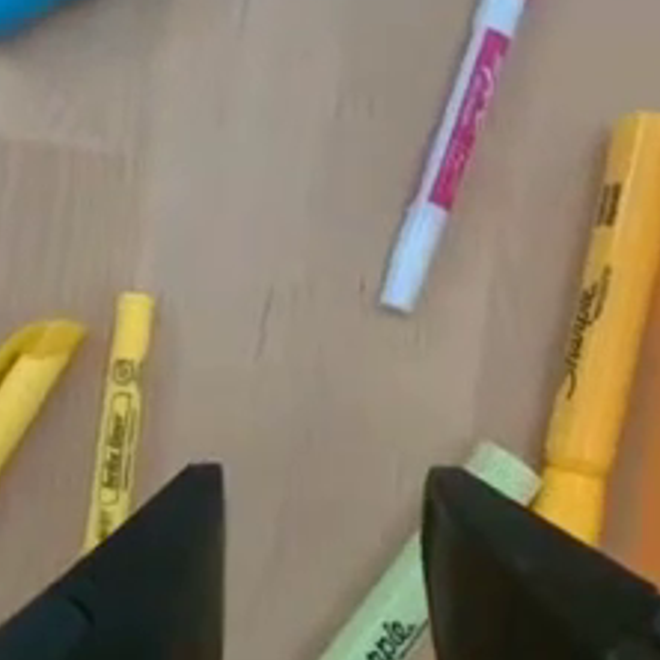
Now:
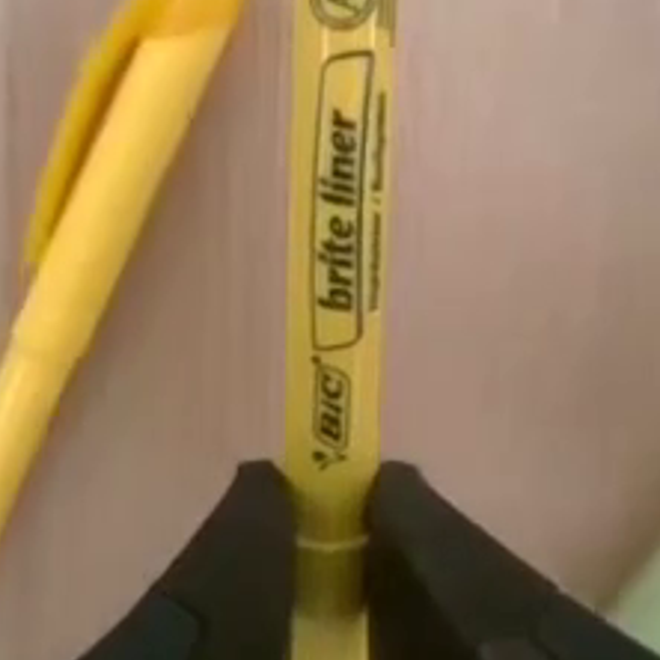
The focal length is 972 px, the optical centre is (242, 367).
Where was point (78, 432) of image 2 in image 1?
out of view
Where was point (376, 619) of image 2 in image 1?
on the gripper
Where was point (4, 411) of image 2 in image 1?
out of view
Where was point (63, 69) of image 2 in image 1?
out of view
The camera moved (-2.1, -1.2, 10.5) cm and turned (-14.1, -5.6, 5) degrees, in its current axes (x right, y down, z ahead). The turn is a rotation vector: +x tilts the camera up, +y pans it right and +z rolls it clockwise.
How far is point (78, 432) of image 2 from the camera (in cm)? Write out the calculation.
In image 1: out of view, so can't triangulate
Estimated depth: about 15.7 cm
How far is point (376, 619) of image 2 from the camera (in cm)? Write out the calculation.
In image 1: it moves with the camera, so can't triangulate
Estimated depth: about 9.3 cm
